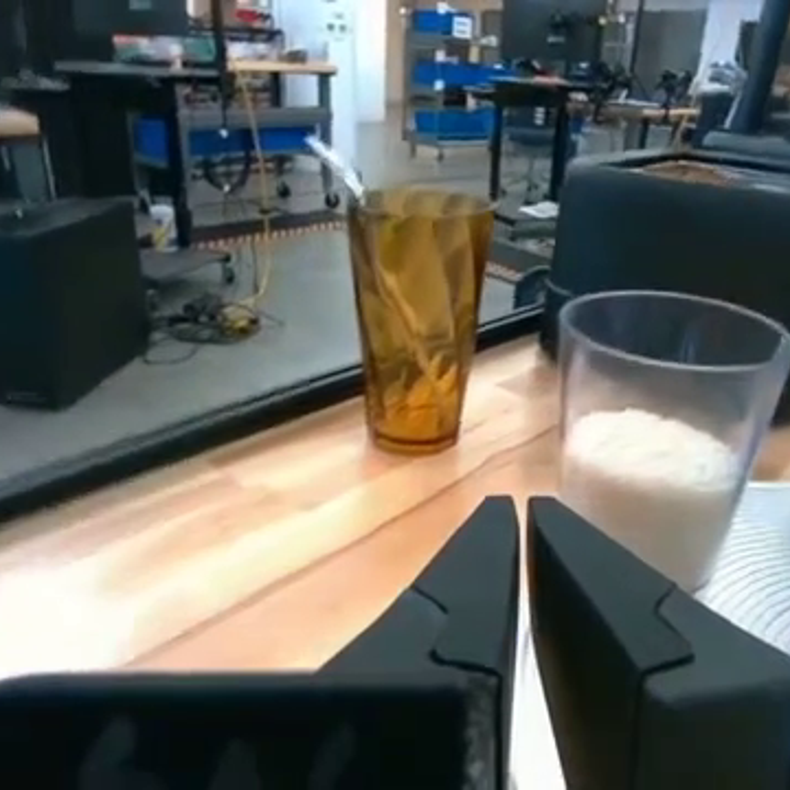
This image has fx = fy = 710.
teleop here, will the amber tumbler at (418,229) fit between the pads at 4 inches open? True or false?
True.

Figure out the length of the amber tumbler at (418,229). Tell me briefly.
Around 6.6 inches long.

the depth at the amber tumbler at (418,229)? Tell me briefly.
About 15.9 inches from the camera.

